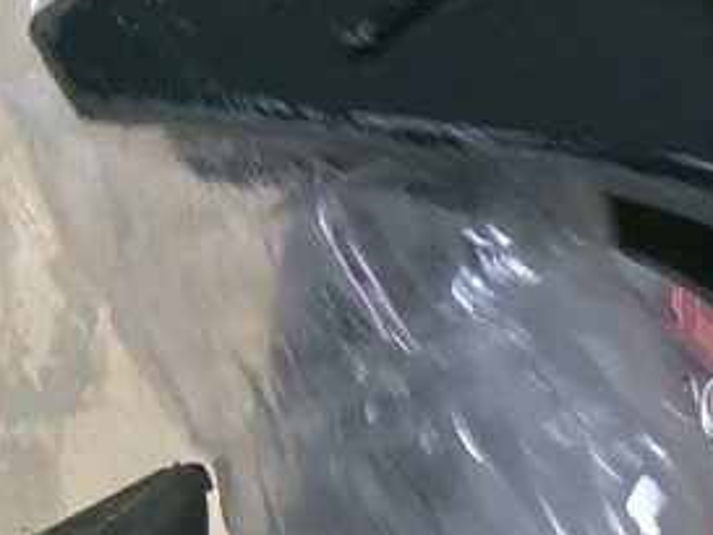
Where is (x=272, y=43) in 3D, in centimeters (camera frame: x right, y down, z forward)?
(-0.9, -2.5, 11.7)

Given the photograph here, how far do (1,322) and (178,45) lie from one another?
186 millimetres

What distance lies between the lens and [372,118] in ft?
0.376

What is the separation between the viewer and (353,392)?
0.392ft

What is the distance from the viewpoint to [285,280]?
0.119 m

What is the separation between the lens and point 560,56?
111 millimetres

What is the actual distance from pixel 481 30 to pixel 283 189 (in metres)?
0.028

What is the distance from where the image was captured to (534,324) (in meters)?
0.119

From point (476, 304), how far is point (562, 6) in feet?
0.114

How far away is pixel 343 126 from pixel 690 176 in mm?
38

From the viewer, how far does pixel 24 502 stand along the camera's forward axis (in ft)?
0.921

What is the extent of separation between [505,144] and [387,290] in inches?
0.84

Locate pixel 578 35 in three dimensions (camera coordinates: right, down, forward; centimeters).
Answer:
(2.4, -2.6, 11.0)

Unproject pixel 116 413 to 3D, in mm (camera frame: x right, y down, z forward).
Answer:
(-68, 43, 311)

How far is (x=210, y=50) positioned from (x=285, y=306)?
2.9cm

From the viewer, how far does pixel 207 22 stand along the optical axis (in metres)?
0.119

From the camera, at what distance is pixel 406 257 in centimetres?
11.7

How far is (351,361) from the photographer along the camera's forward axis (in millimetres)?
119
